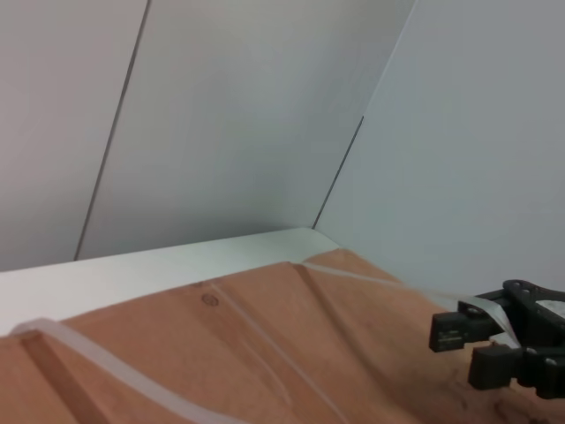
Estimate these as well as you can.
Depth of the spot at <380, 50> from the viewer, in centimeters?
80.1 cm

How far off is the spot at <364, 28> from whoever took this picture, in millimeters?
759 mm

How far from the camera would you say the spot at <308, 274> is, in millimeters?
395 mm

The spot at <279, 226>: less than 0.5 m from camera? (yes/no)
no

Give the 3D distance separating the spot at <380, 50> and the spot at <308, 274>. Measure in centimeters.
51.3 cm

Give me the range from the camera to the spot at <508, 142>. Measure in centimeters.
72.3 cm

